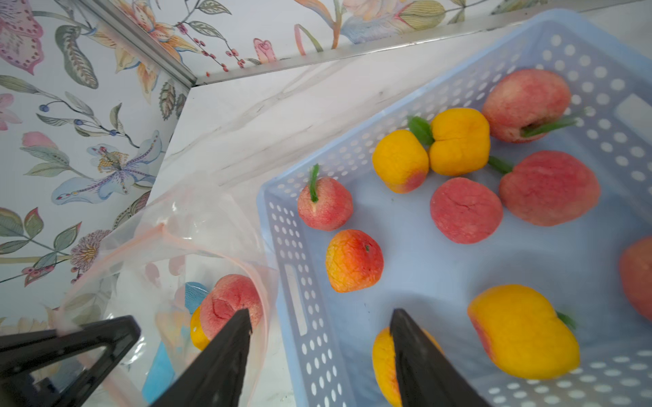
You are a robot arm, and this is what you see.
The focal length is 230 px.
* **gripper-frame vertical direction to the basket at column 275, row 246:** down
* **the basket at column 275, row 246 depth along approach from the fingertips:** 139 millimetres
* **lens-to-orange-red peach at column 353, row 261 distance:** 232 millimetres
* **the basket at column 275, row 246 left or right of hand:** left
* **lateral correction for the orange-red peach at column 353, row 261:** right
